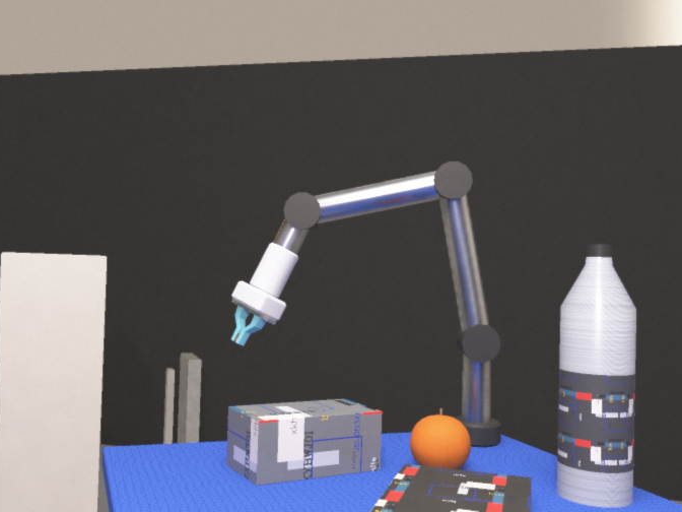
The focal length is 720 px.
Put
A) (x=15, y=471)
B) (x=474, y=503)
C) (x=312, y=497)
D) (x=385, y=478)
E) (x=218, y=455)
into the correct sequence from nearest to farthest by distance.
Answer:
(x=474, y=503) < (x=312, y=497) < (x=385, y=478) < (x=218, y=455) < (x=15, y=471)

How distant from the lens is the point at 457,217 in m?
1.155

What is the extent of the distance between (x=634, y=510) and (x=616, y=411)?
114 millimetres

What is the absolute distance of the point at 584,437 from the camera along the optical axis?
0.863 m

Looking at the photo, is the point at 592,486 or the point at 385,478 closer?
the point at 592,486

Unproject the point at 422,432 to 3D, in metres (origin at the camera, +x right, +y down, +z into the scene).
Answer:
(0.109, 0.235, 0.958)

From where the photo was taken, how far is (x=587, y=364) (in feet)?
2.836

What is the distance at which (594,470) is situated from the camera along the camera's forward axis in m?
0.856

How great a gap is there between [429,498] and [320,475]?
7.65 inches

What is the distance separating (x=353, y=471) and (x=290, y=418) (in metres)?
0.123

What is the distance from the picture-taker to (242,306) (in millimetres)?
1195

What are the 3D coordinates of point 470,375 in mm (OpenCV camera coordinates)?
(207, 191, 1152)

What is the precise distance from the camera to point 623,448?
859 mm

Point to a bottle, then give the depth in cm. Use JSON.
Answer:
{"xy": [597, 387], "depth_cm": 85.8}

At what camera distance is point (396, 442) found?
1.143 meters

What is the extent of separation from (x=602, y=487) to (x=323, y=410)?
35.5 centimetres

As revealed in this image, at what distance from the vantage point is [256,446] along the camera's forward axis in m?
0.887

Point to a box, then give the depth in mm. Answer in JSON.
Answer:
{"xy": [302, 440], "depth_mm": 915}

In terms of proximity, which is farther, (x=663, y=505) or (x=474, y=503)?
(x=663, y=505)
